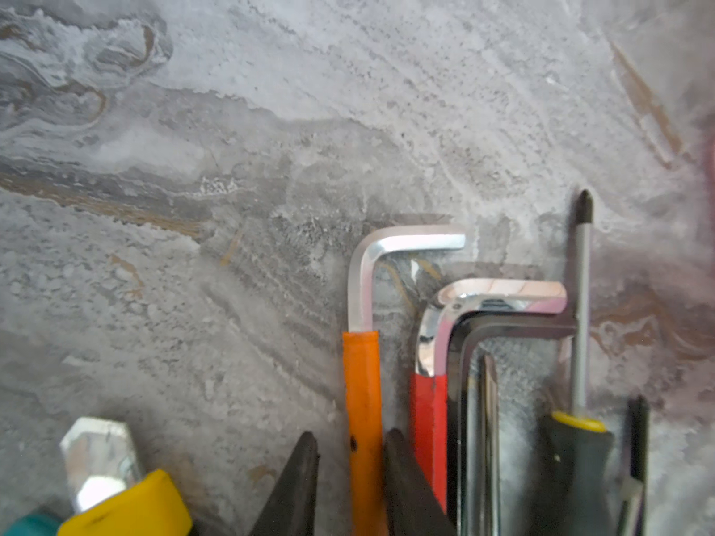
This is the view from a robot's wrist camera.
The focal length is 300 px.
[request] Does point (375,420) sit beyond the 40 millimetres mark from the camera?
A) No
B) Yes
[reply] B
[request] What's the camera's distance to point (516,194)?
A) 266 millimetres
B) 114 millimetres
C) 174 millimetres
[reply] B
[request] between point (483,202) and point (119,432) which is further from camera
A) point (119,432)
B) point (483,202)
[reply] B
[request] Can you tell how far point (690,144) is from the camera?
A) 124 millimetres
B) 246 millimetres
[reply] A
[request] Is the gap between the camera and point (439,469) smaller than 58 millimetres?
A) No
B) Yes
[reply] A
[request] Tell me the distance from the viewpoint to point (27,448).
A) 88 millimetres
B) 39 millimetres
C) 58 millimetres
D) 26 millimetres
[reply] A
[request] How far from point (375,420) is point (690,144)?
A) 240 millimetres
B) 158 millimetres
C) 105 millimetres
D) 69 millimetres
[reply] B
